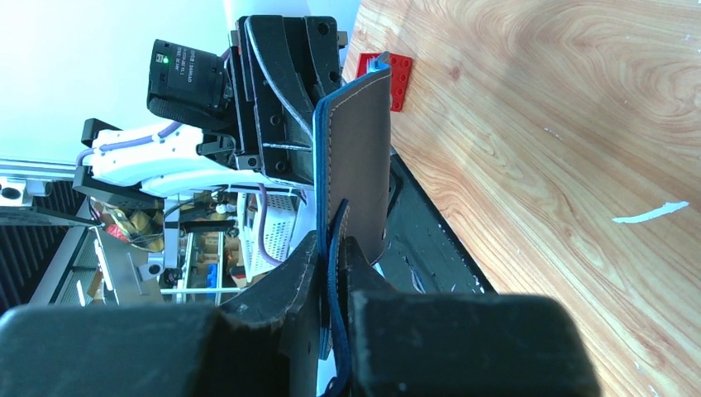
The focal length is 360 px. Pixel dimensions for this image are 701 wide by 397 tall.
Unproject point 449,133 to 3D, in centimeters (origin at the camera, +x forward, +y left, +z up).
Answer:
(34.0, -9.8, 6.0)

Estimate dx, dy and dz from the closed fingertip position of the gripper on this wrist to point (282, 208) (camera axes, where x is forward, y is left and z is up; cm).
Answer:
(76.4, 16.0, -1.2)

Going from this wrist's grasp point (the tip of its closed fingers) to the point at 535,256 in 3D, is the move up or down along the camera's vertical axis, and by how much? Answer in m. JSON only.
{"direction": "down", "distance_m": 0.023}

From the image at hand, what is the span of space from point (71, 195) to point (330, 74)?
0.765 meters

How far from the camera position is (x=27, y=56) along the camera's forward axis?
0.589m

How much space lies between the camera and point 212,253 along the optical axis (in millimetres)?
4407

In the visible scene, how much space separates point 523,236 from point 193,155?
33.3 centimetres

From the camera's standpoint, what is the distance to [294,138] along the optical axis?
8.65 inches

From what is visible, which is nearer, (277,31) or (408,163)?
(277,31)

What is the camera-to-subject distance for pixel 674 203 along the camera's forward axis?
0.553 ft

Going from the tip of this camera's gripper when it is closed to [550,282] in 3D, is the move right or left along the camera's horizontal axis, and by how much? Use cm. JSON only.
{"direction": "right", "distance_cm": 13.8}

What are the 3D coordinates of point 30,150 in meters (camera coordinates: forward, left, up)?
(0.686, 0.619, 0.091)

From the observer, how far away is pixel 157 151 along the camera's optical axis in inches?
15.85

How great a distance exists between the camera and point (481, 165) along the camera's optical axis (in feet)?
0.971

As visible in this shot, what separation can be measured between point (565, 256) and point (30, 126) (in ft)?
2.847

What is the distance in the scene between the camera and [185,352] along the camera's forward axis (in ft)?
0.102

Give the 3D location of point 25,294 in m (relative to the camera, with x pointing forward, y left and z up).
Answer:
(3.780, 3.462, -1.049)

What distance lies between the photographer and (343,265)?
104 mm

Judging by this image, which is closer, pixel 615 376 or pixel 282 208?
pixel 615 376

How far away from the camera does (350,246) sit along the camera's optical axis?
12.4cm

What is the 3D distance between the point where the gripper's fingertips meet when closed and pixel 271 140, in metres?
0.105

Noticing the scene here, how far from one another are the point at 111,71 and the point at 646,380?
79.5 centimetres

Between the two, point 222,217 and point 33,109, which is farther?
point 222,217

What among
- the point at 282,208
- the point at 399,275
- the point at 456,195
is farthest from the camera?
the point at 282,208

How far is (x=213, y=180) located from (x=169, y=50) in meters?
0.236

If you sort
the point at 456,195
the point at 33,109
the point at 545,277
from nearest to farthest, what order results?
the point at 545,277, the point at 456,195, the point at 33,109

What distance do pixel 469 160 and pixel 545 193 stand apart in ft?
0.274
